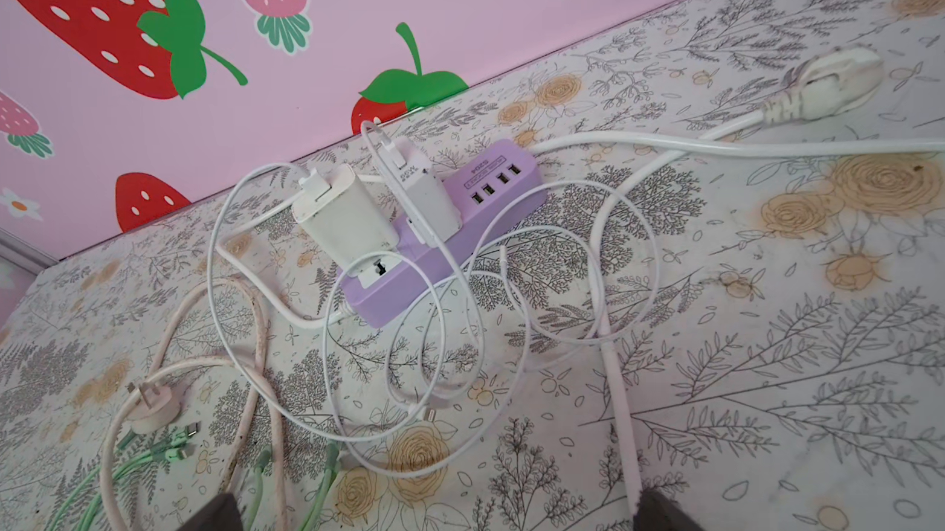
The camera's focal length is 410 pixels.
To bring the purple power strip into the middle of the view after focusing on the white plug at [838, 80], should I tell the operator to pan right or left?

left

A hand sweeping in sideways from the left side of the frame would come level with which one first, the purple power strip or the white plug?

the purple power strip

